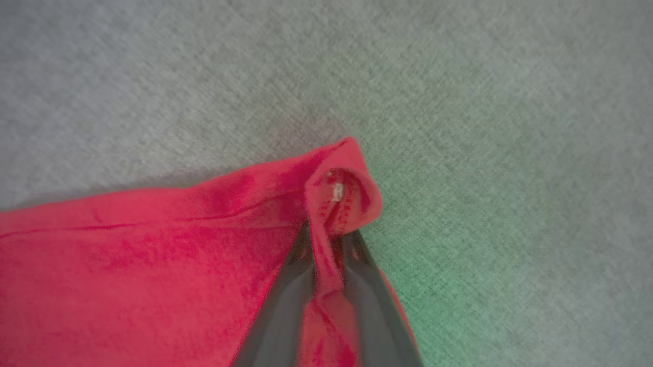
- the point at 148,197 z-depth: 3.0 inches
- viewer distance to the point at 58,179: 3.0 inches
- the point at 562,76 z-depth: 3.6 inches
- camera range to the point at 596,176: 4.0 inches
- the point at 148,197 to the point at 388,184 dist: 3.0 inches
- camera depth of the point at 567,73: 3.6 inches
